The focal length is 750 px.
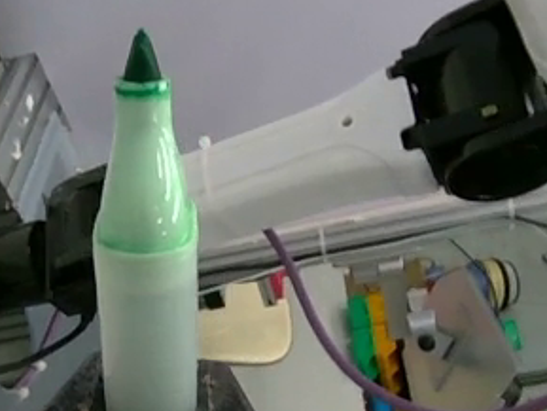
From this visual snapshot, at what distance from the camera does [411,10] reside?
747 millimetres

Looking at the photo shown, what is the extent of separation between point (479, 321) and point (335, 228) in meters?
0.266

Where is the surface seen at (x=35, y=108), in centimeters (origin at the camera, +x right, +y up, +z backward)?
(-23.9, 9.7, -73.8)

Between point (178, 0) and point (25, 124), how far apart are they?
188mm

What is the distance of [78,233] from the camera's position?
48.2 cm

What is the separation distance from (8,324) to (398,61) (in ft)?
1.131

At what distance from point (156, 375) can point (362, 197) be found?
35.4 cm

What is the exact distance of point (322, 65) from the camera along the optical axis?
0.776 m

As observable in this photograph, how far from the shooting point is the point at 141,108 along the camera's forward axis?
9.3 centimetres

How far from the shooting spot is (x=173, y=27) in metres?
0.743

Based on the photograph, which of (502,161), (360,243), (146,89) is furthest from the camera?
(360,243)

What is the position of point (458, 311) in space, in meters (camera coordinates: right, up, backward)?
(0.254, -0.148, -1.051)

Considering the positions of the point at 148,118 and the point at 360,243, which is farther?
the point at 360,243

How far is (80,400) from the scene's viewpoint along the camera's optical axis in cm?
11.1

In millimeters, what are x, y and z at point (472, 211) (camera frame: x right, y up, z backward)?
(218, -9, -857)

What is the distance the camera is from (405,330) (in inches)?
41.24

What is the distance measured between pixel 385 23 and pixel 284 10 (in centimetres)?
9.8

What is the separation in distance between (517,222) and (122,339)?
2.672 feet

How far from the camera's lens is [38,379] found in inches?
24.09

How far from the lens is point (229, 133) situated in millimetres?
820

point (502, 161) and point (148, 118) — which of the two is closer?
point (148, 118)

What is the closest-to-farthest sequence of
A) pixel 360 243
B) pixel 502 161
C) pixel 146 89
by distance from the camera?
pixel 146 89 < pixel 502 161 < pixel 360 243
